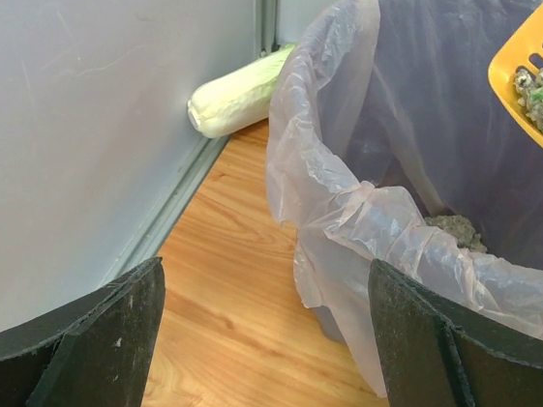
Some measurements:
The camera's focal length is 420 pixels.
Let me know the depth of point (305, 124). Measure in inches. 8.4
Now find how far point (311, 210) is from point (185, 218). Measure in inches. 13.3
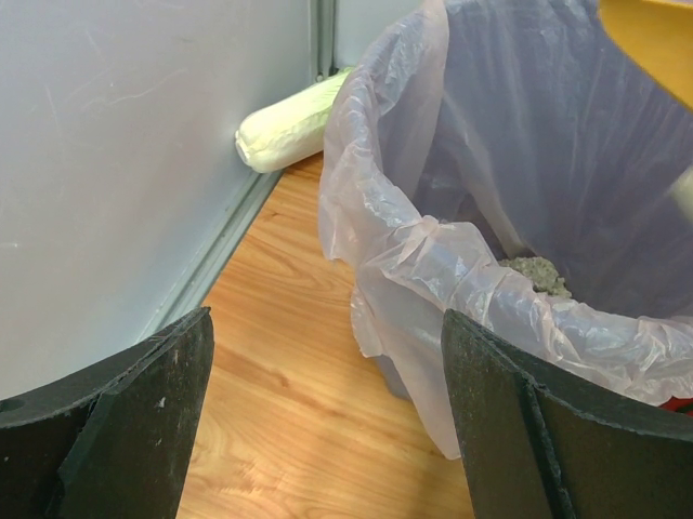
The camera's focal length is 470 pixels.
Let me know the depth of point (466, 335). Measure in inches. 5.0
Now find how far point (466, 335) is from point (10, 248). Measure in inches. 12.6
